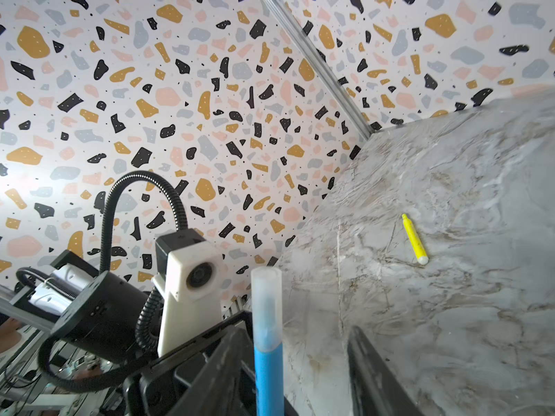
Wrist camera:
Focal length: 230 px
how far do my fingers have to go to hit the translucent pen cap at <265, 276>, each way
Measure in m.
-> 0.013 metres to the left, 0.006 metres up and 0.027 metres forward
How much approach distance remains between the fingertips and the yellow pen at <418, 247>?
A. 0.257 metres B. 0.870 metres C. 0.473 metres
-> A
Operator check: the yellow pen at <418, 247> left or right of TCP?
A. left B. right
-> B
